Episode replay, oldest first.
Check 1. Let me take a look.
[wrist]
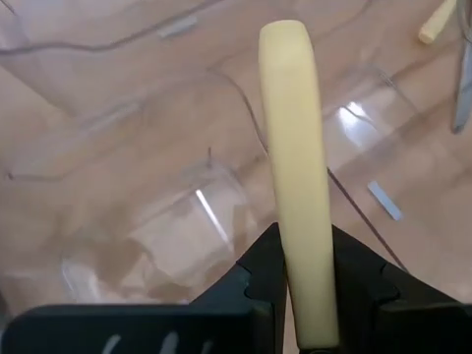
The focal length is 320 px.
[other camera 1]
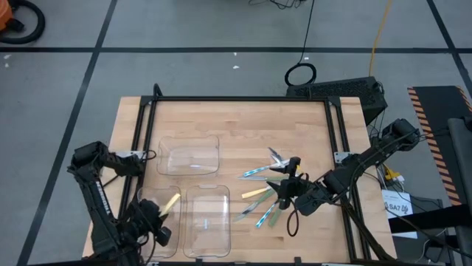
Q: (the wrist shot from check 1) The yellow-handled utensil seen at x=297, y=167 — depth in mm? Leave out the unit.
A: 74
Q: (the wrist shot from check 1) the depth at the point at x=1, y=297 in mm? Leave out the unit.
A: 240
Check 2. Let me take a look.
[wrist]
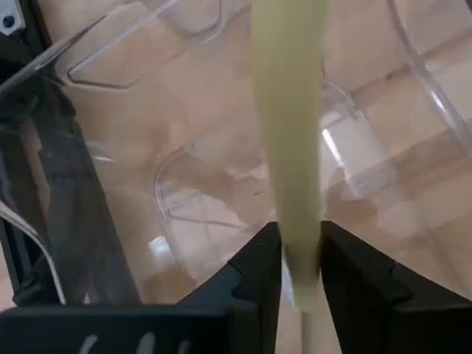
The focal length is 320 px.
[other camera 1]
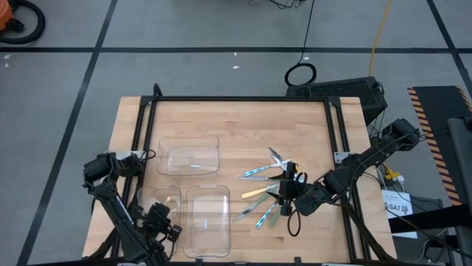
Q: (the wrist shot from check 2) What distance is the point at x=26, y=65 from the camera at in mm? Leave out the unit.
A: 229
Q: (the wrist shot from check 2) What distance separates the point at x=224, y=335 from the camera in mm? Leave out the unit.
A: 36
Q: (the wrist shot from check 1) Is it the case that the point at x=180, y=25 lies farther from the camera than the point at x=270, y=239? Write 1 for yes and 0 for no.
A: 1
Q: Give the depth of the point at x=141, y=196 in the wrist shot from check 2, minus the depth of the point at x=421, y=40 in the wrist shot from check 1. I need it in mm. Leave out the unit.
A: -84
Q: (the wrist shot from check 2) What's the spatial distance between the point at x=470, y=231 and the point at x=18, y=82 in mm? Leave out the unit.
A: 300
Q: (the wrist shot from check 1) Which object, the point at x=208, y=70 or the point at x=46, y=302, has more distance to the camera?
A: point at x=208, y=70
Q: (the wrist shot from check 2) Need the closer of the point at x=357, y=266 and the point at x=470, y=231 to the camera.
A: point at x=357, y=266
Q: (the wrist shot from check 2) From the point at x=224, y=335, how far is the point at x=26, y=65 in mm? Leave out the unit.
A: 255
